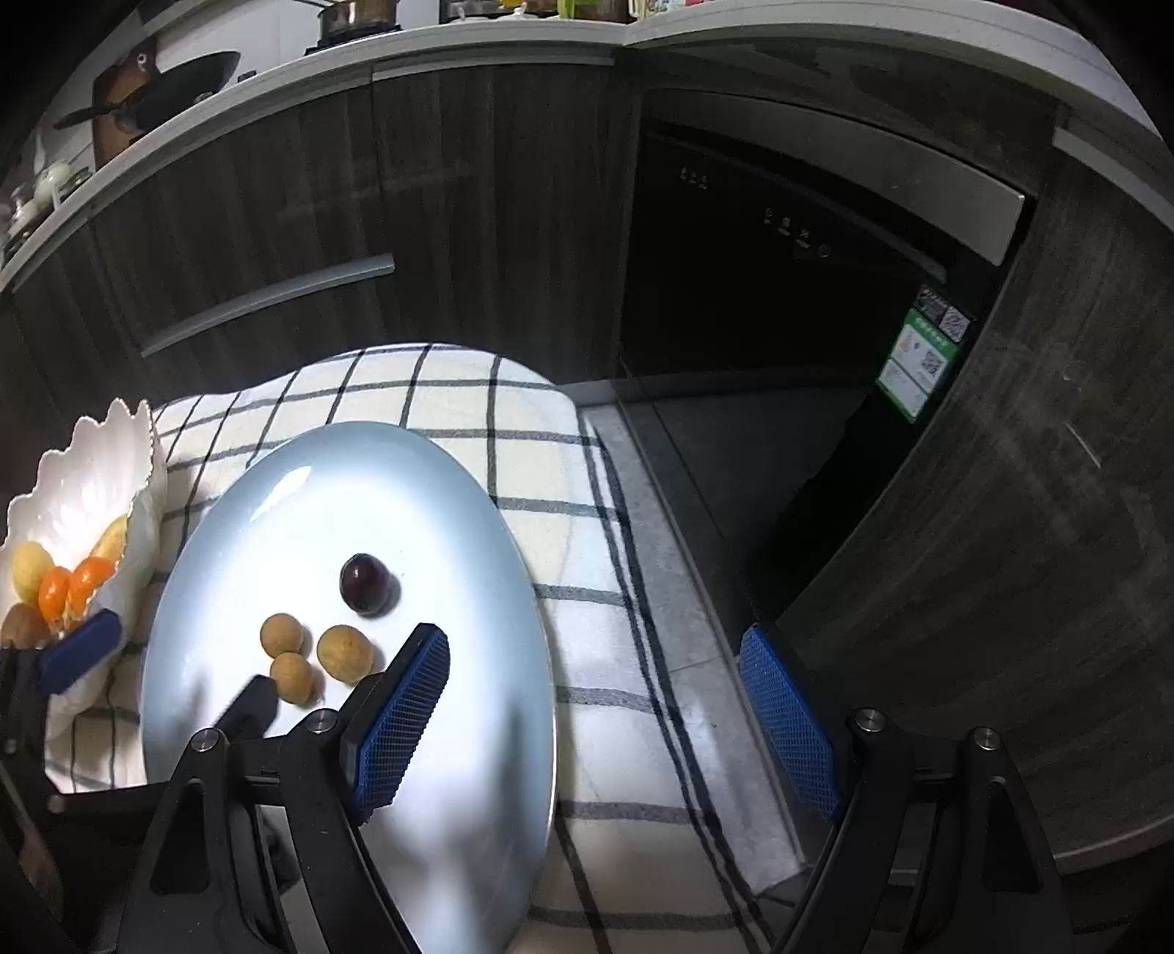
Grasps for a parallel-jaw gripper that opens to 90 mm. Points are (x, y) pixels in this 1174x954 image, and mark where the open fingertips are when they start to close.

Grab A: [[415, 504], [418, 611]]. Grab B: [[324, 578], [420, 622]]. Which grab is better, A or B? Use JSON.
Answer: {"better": "B", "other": "misses"}

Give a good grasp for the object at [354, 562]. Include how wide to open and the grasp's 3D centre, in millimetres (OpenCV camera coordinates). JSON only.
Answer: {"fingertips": [[335, 623], [410, 566]], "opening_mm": 49, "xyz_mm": [-110, 44, 202]}

